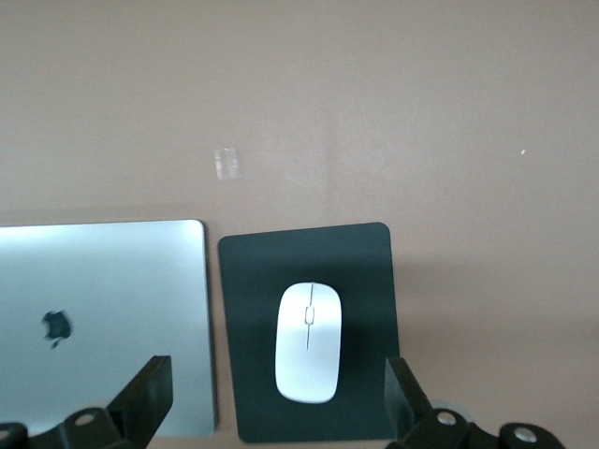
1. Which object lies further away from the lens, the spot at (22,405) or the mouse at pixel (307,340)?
The spot at (22,405).
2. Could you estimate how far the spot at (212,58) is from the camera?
~336 mm.
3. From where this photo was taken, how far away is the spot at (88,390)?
~359 mm.
